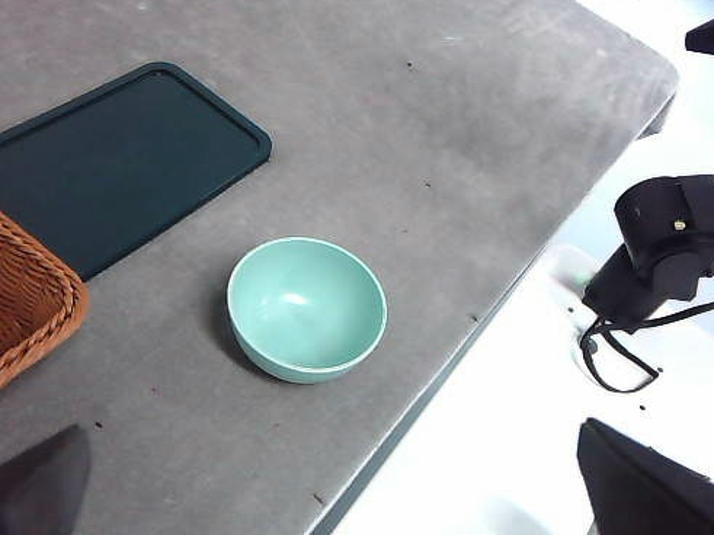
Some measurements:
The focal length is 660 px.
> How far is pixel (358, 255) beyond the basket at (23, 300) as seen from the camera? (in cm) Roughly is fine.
Around 14 cm deeper.
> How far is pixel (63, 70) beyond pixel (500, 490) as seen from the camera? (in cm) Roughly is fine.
Around 14 cm deeper.
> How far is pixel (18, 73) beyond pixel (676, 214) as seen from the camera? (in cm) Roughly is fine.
Around 9 cm deeper.
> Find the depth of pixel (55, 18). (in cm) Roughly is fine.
I'd say 68 cm.
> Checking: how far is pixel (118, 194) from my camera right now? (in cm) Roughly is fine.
Close to 56 cm.
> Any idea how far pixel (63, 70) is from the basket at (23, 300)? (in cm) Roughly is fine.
Roughly 29 cm.
